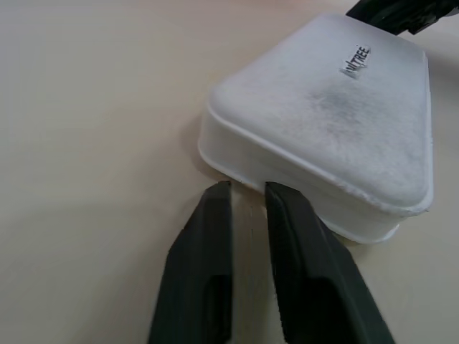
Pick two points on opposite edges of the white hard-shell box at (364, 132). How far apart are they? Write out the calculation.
True size ≈ 8.0 cm
Opposite edges: (243, 68), (431, 168)
Size in pixels = √((431 - 243)² + (168 - 68)²) = 213 px
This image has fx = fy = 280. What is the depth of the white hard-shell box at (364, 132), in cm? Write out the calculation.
Distance from the camera = focal length × true size / size in pixels = 280 × 8.0 / 213 = 10.5 cm
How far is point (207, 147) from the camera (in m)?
0.107
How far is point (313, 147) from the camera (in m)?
0.090
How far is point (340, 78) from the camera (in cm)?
13.1
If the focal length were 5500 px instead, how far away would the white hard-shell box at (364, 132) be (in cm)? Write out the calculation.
Distance from the camera = focal length × true size / size in pixels = 5500 × 8.0 / 213 = 206.6 cm
